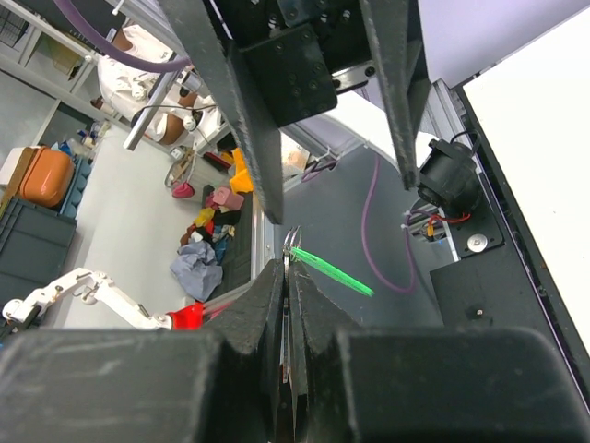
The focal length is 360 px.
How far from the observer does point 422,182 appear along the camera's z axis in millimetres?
513

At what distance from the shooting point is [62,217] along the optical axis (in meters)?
1.97

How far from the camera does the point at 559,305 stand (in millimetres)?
466

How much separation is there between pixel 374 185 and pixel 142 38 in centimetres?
111.8

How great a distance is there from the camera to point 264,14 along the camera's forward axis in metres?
0.18

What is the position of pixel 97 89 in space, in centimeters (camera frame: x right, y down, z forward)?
(-138.2, -91.8, 253.7)

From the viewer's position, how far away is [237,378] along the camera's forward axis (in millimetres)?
47

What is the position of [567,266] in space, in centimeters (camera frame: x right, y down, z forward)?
(36.2, 6.1, 47.3)

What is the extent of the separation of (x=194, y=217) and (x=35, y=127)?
3.944 ft

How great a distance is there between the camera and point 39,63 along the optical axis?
237.9cm

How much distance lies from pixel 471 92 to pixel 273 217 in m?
0.68

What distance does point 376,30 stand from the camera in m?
0.14

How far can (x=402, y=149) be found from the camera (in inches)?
5.59

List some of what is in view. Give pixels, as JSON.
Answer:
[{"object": "thin silver wire keyring", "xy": [292, 240]}]

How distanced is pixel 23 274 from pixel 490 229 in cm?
200.0

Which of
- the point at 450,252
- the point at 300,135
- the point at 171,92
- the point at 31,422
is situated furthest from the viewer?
the point at 171,92

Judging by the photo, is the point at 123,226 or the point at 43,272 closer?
the point at 43,272

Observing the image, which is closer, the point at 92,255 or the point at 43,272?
the point at 43,272
